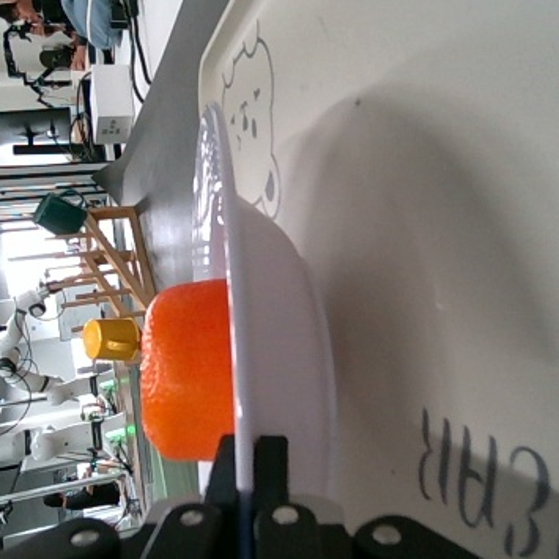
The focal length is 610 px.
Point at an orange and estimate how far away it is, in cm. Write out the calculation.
Position in the image: (188, 403)
Opposite edges: (182, 285), (189, 459)
Apparent span = √((189 − 182)² + (459 − 285)²) = 174 px
True span ≈ 5.9 cm
Distance = focal length × true span / apparent span = 610 × 5.9 / 174 = 20.7 cm
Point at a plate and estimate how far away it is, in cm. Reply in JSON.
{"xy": [282, 361], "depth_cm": 16.3}
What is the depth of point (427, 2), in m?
0.162
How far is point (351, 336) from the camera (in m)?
0.227
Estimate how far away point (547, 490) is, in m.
0.136
